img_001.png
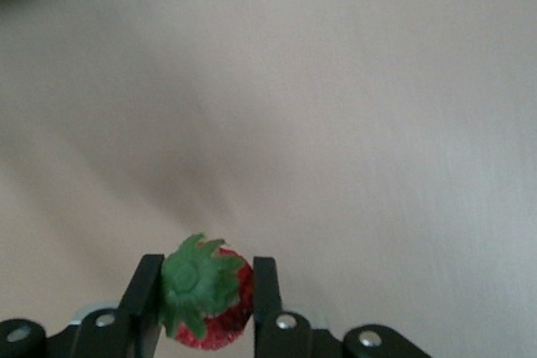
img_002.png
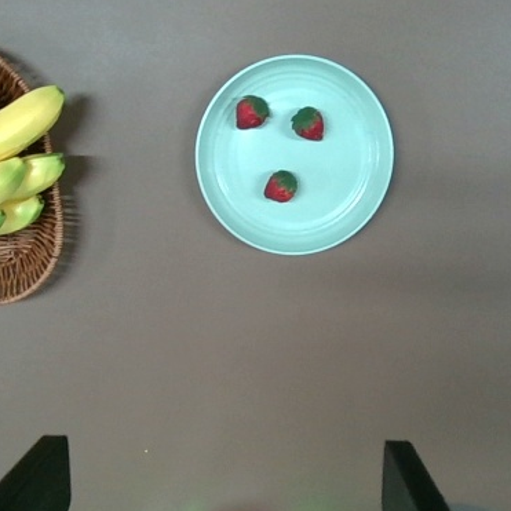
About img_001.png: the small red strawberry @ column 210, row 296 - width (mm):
27
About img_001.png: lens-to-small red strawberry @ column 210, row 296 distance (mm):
134
